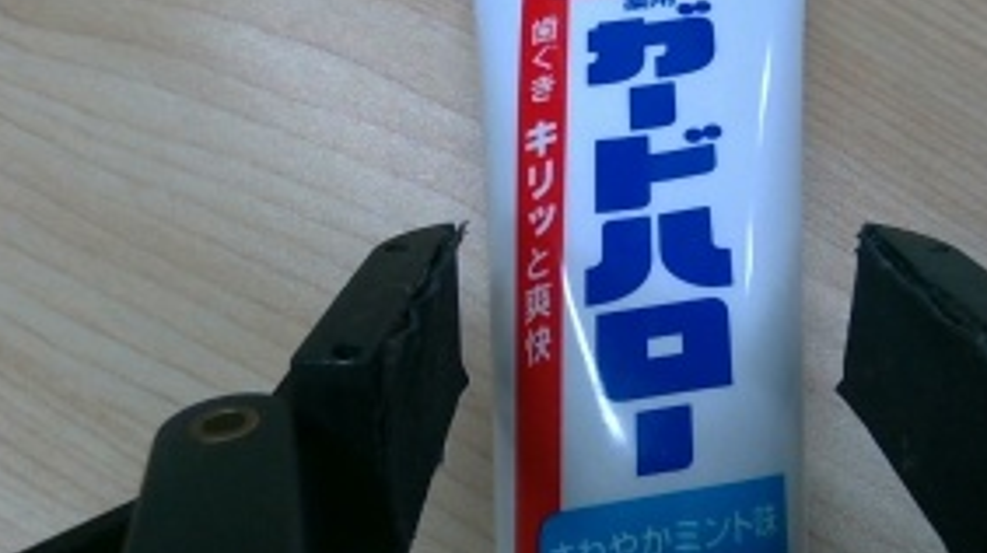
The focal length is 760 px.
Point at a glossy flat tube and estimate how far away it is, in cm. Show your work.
Position in the image: (645, 267)
Opposite edges: (495, 285), (799, 285)
Size in the image = 799 − 495 = 304 px
Physical size ≈ 4.2 cm
Depth = focal length × physical size / size in the image = 760 × 4.2 / 304 = 10.5 cm
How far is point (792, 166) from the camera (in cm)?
11.3
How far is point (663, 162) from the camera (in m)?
0.109
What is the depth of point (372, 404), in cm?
6.9
